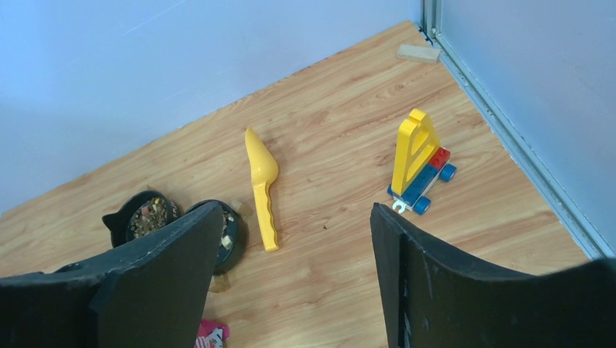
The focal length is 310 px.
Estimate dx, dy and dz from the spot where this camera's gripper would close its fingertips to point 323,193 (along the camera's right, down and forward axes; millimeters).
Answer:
(38, 18, 384)

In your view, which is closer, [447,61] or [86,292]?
[86,292]

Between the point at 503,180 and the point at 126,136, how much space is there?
0.75 meters

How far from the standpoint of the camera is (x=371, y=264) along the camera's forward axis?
0.46 metres

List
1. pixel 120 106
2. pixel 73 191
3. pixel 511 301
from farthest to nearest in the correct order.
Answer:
pixel 73 191 → pixel 120 106 → pixel 511 301

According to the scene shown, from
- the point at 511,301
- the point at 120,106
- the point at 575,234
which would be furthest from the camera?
the point at 120,106

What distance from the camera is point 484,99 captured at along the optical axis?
0.53m

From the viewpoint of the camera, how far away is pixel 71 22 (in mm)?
485

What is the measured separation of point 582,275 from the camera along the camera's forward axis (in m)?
0.04

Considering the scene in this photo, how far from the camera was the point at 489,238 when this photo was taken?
16.64 inches

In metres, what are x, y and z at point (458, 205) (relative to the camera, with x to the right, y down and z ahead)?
(0.225, 0.049, 0.454)

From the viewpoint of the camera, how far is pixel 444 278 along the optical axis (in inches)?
2.57

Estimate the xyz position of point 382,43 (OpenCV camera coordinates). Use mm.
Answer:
(159, -263, 634)

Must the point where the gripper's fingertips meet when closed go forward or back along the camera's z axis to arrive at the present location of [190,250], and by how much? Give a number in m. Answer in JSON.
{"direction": "back", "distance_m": 0.039}

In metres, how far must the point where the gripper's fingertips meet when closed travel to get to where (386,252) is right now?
0.05

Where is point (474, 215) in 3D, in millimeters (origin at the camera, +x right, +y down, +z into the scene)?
(242, 62, 441)

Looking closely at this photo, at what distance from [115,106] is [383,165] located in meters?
0.55

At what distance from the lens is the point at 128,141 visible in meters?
0.72

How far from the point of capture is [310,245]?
50.1 centimetres

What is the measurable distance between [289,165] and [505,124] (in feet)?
1.21

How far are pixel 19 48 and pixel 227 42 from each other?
0.33 metres

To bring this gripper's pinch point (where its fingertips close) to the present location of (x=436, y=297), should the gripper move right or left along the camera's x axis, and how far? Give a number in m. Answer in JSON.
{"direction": "right", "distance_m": 0.035}

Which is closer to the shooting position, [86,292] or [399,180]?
[86,292]

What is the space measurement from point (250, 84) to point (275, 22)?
0.484ft

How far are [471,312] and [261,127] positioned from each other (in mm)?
608

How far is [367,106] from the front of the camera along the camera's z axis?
1.900 ft

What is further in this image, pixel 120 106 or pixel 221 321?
pixel 120 106
